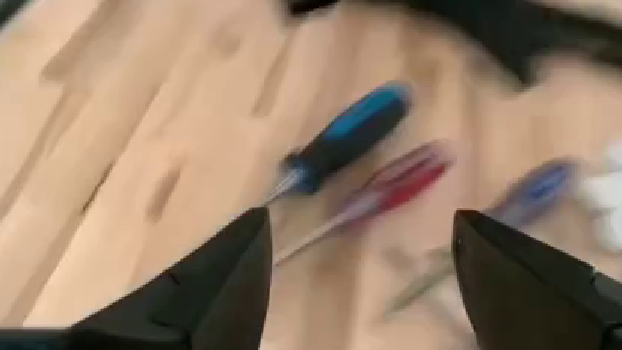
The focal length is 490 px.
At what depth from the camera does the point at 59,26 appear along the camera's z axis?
1.301 feet

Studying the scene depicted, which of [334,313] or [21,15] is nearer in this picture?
[334,313]

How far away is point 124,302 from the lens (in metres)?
0.065

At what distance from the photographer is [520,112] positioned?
0.431m

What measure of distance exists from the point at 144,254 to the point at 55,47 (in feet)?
0.651

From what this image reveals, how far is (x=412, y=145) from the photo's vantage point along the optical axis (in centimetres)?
38.7

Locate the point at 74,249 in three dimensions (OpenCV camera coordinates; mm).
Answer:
(-141, 44, 295)

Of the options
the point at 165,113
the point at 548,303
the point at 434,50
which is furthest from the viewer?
the point at 434,50

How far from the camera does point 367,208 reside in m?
0.326

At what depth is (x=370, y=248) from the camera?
32.9cm

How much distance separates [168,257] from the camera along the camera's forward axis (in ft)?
0.990

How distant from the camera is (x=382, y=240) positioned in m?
0.334

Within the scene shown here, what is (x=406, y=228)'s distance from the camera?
0.343 m

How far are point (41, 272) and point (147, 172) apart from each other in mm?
87

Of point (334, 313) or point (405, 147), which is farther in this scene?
point (405, 147)

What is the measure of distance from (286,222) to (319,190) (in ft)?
0.116

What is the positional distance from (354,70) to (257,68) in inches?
3.36

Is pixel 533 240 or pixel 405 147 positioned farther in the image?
pixel 405 147

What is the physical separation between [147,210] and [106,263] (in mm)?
41

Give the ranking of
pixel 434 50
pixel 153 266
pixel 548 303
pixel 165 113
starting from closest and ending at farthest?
1. pixel 548 303
2. pixel 153 266
3. pixel 165 113
4. pixel 434 50

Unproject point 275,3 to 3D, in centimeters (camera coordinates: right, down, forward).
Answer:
(-3.4, -16.5, 46.2)

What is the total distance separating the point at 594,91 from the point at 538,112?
3.27 inches

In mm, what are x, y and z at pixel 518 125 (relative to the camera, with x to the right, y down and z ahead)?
(182, -43, 422)
